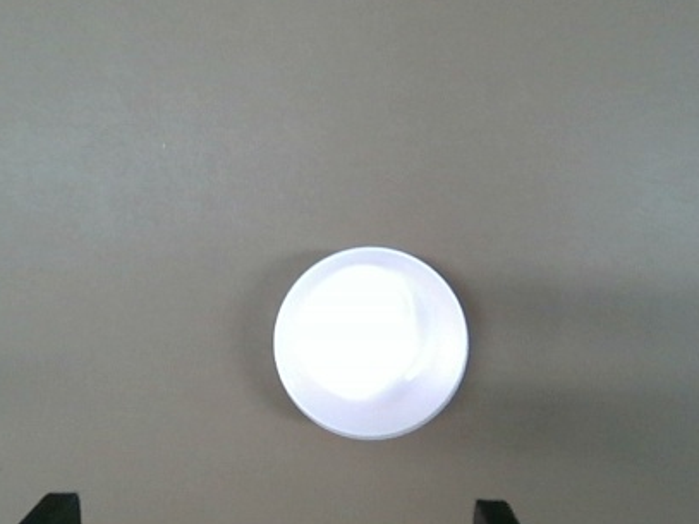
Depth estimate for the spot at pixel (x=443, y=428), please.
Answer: 18 in.
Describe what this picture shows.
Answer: A round, bright white object sits on a plain brownish-grey surface, with two dark gripper tips at the bottom edge.
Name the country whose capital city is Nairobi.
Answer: Nairobi is the capital of Kenya.
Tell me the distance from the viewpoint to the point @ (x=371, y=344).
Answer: 18 in.
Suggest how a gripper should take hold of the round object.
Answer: Grip it gently by opposite edges.
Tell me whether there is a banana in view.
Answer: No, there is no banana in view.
